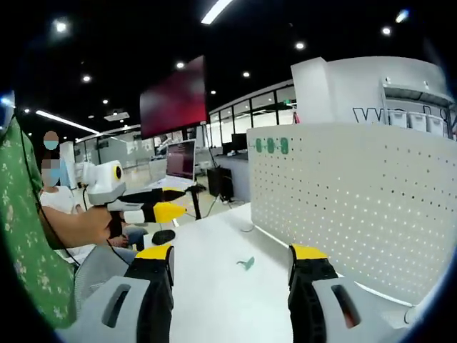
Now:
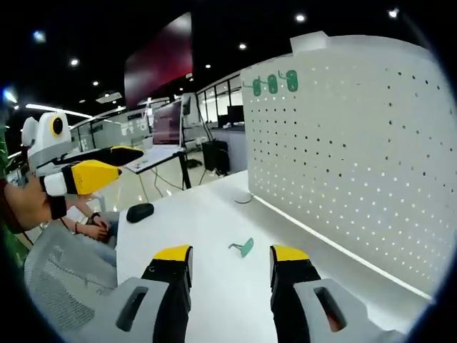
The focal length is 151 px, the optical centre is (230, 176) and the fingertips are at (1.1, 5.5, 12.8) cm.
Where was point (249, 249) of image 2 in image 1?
[251, 265]
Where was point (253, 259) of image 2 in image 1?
[254, 271]
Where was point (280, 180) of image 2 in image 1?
[275, 216]
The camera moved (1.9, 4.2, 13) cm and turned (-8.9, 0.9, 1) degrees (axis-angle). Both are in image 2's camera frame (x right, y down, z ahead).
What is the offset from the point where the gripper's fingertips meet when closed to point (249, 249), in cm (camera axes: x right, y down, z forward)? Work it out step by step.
Same point in image 1: (251, 265)
Lens distortion: too large to triangulate
Estimated depth ≈ 27.4 cm
Right of the camera ≈ 3.7 cm
Down from the camera ≈ 14.5 cm
From the fingertips = (right, down, depth) - fingertips = (3.7, 14.5, 27.4) - (1.1, 5.5, 12.8) = (2.6, 9.0, 14.6) cm
Is that point where the fingertips would close? no
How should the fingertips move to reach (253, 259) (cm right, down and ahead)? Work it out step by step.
Same point in image 1: (254, 271)
Lens distortion: too large to triangulate
Estimated depth ≈ 25.5 cm
Right of the camera ≈ 4.3 cm
Down from the camera ≈ 15.6 cm
From the fingertips = (right, down, depth) - fingertips = (4.3, 15.6, 25.5) - (1.1, 5.5, 12.8) = (3.2, 10.1, 12.7) cm
Is that point where the fingertips would close? no
